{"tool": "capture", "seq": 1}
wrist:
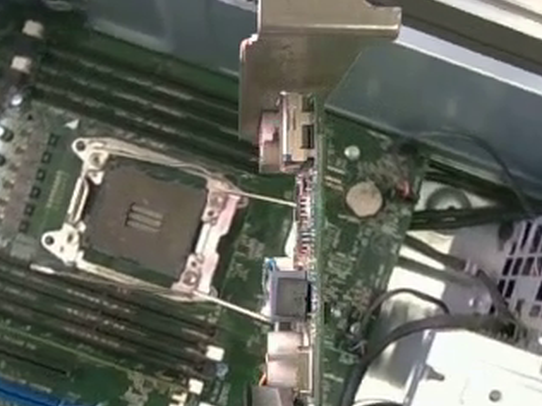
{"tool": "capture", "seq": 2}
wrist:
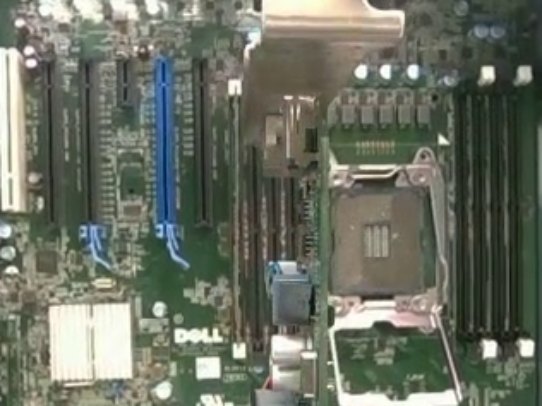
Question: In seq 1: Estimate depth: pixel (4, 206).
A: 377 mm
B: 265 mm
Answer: A

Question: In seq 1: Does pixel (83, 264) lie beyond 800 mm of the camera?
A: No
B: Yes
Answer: A

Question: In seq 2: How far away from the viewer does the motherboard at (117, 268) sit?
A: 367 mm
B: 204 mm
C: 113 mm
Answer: A

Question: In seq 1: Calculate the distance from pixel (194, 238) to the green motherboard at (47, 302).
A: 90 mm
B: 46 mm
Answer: A

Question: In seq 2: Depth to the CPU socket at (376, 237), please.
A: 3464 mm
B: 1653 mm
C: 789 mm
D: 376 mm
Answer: D

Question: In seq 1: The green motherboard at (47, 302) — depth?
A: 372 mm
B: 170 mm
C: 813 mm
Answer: A

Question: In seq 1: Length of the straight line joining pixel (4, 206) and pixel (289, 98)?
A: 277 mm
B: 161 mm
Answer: A

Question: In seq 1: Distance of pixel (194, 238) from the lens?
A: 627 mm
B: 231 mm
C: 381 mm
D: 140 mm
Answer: C

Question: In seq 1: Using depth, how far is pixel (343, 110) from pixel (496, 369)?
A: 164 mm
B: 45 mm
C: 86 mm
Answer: A

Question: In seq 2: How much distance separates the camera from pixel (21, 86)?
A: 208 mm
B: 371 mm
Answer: B

